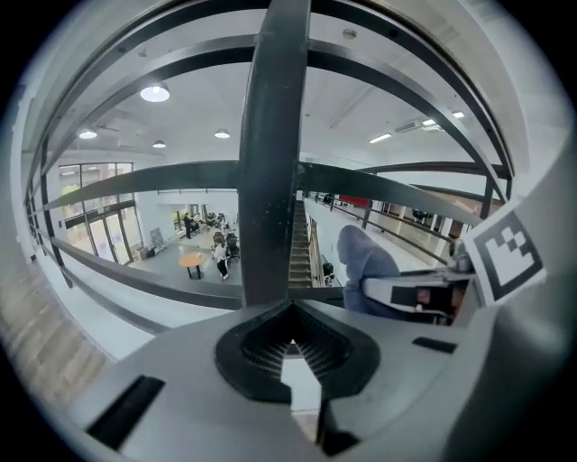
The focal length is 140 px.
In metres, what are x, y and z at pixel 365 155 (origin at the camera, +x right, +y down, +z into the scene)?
(3.489, -3.569, 5.430)

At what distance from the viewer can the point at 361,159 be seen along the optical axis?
5.51 m

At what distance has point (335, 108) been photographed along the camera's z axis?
357.5 cm

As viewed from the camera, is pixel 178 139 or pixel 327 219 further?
pixel 178 139

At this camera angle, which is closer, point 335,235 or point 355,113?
point 335,235

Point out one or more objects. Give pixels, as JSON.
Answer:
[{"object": "dark post", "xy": [276, 162]}]

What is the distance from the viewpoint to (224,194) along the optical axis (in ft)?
18.68

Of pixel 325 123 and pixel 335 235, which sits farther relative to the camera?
pixel 325 123

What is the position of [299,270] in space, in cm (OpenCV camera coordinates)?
(26.5, 119.2, 408.4)

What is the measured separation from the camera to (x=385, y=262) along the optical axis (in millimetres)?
160

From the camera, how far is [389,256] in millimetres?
166

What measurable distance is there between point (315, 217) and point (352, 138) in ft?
14.37

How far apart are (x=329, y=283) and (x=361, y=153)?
5928mm

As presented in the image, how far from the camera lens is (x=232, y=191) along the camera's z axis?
5.68m

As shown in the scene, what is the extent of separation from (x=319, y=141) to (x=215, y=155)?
4.73 m

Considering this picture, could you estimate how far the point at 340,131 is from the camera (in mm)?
4981

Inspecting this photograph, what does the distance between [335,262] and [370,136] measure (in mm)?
5843

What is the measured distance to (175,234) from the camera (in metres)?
7.08
